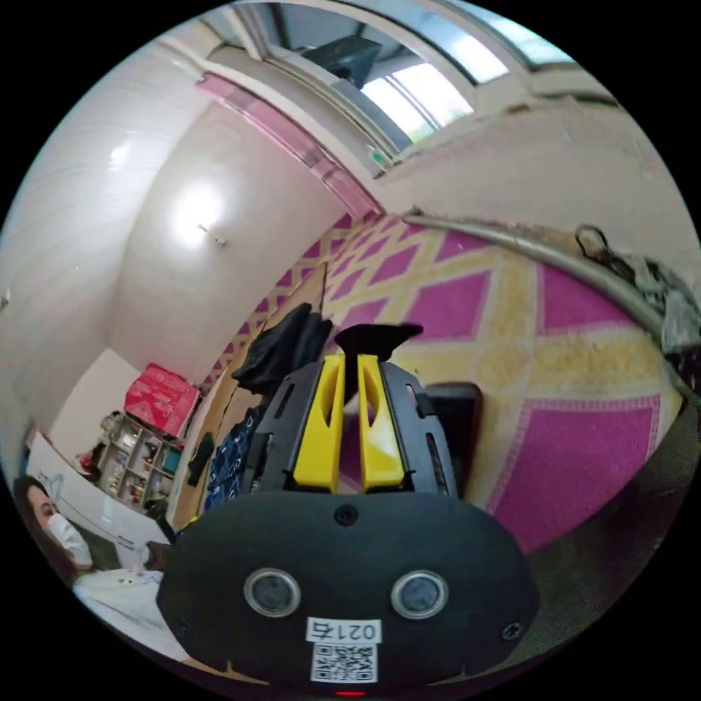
hey which is further back, pixel [428, 306] or pixel [174, 439]
pixel [174, 439]
hey which is further back, pixel [190, 347] or pixel [396, 280]
pixel [190, 347]
hey which is further back, pixel [200, 200] or pixel [174, 292]
pixel [174, 292]
how about pixel [434, 209], is it farther than 1 m from the camera
Reply YES or NO.
NO.
How far apart, point to point, are pixel [428, 306] and pixel [200, 200] in m? Leave out the unit.
2.33
